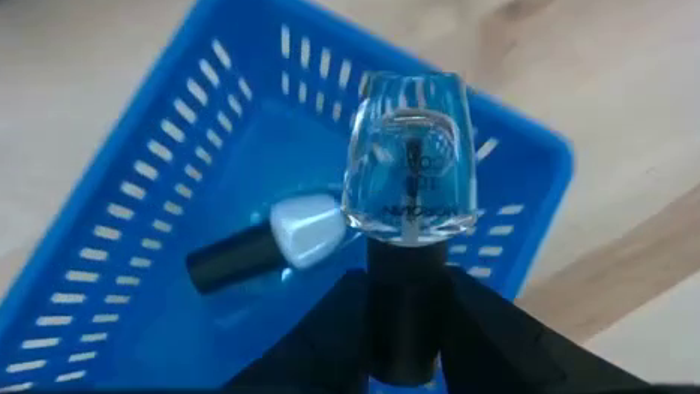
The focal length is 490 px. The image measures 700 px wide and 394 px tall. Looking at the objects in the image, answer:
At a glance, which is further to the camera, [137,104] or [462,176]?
[137,104]

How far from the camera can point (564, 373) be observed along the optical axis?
0.198 feet

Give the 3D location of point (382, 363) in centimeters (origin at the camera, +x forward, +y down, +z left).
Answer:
(9.3, 3.2, -0.6)

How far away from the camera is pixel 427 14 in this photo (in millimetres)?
197

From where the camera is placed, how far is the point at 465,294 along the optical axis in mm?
88

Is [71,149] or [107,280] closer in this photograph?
[107,280]

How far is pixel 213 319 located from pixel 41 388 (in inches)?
2.13

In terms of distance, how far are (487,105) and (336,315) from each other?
0.259ft

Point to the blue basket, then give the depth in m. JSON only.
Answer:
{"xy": [104, 286], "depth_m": 0.154}

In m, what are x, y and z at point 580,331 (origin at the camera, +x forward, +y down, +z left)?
(0.180, 0.051, -0.087)

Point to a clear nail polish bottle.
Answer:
(409,165)

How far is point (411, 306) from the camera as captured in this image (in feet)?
0.293

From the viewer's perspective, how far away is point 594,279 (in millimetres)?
183

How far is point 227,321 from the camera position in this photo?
0.175m

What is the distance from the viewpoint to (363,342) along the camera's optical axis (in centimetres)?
7.2

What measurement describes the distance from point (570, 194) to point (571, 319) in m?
0.048

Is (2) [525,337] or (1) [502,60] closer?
(2) [525,337]

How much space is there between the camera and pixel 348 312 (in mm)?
81
